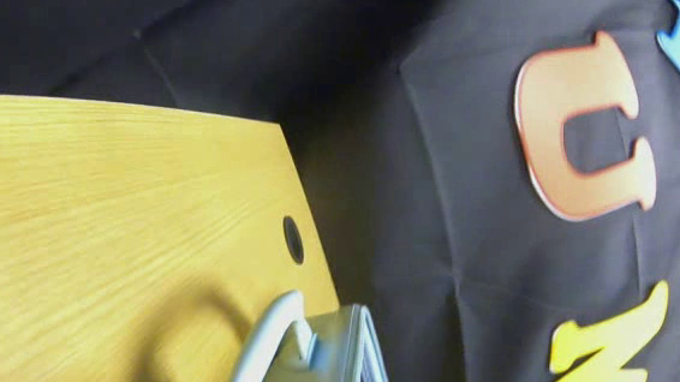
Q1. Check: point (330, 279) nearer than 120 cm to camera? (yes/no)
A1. Yes.

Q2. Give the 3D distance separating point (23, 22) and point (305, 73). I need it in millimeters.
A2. ~376 mm.

